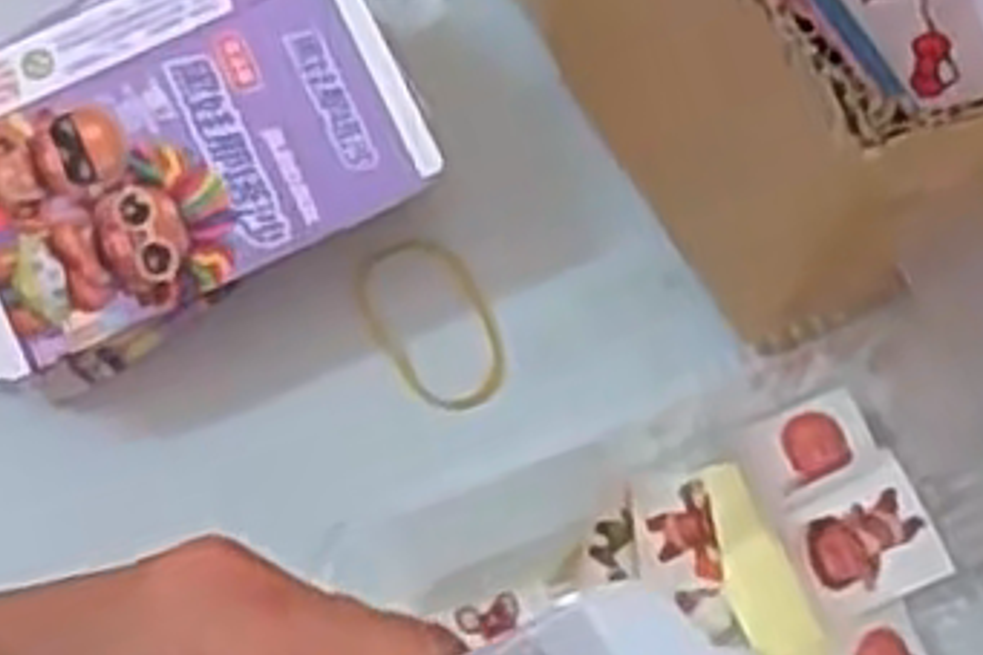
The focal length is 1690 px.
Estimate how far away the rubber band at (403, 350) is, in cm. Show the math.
Endpoints: (384, 246), (489, 407)
Physical size ≈ 5.4 cm
Apparent size = sqrt((489 - 384)^2 + (407 - 246)^2) = 192 px
Depth = focal length * physical size / apparent size = 1690 * 5.4 / 192 = 47.5 cm
